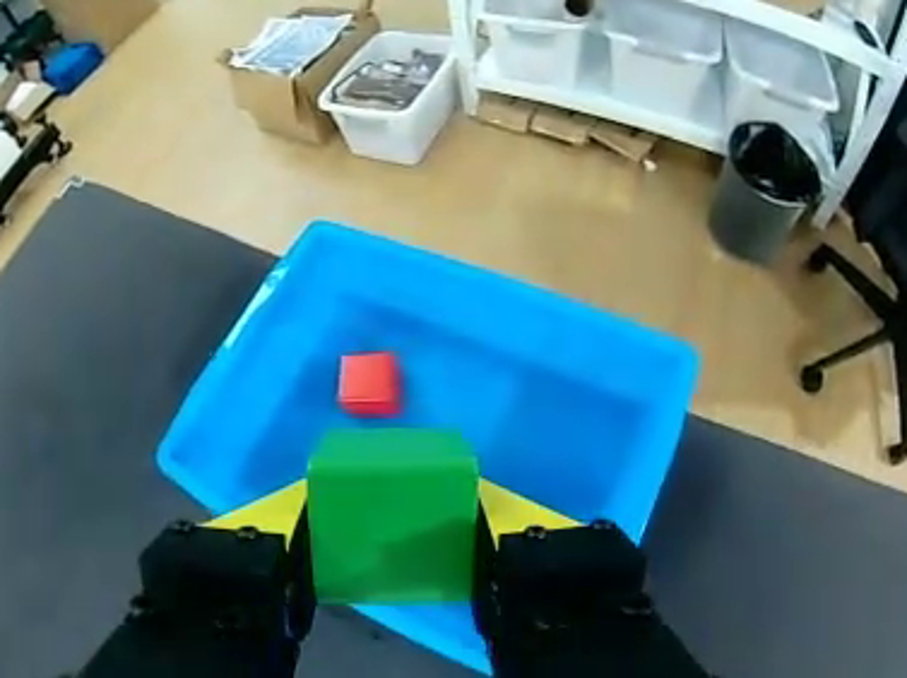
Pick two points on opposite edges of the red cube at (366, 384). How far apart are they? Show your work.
True size: about 3.6 cm
Edges: (338, 384), (402, 384)
Size in the image = 402 - 338 = 64 px
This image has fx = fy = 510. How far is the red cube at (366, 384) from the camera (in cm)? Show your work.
Distance = focal length * true size / size in the image = 510 * 3.6 / 64 = 28.7 cm
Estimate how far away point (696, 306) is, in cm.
105.0
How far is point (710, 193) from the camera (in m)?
1.19
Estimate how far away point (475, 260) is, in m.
1.22
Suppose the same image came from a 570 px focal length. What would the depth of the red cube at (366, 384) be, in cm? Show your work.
Distance = focal length * true size / size in the image = 570 * 3.6 / 64 = 32.1 cm
